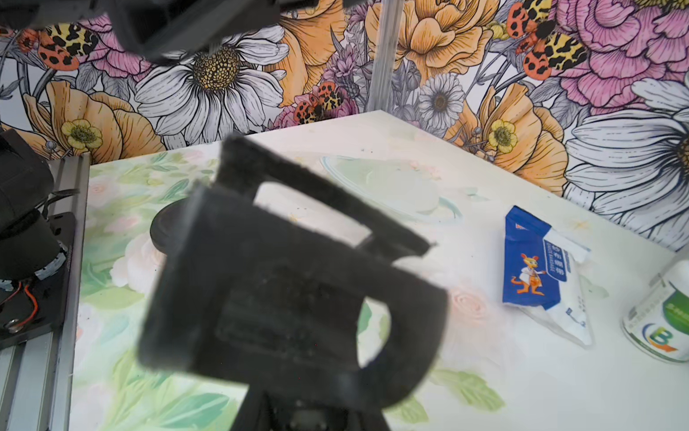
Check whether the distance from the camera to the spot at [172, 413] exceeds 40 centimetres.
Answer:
No
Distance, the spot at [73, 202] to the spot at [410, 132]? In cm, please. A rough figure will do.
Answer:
67 centimetres
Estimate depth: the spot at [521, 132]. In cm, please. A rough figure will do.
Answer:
62 centimetres
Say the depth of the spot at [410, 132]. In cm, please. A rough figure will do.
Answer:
73 centimetres
